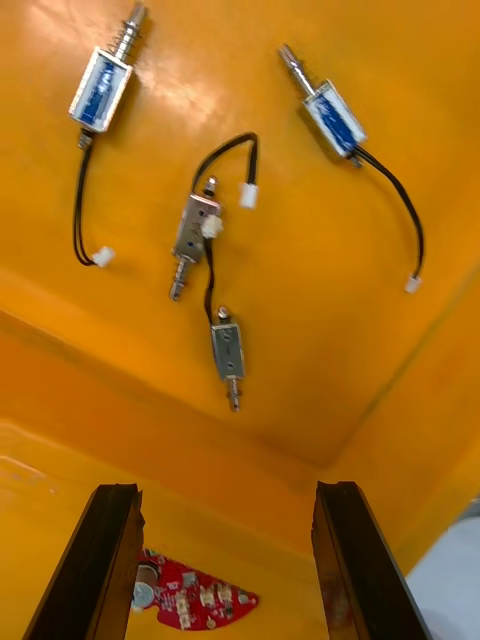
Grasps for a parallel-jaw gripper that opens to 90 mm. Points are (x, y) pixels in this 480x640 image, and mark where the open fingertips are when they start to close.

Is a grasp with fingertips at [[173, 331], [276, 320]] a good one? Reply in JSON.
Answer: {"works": true}

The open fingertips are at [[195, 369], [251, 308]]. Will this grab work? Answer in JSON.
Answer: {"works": true}

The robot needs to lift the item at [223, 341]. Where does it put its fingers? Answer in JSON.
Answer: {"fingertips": [[192, 344], [261, 334]]}

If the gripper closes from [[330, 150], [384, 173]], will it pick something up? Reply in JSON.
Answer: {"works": false, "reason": "too_narrow"}

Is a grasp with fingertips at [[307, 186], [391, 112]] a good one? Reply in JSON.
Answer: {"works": true}

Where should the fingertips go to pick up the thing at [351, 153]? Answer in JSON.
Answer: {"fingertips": [[334, 183], [382, 140]]}

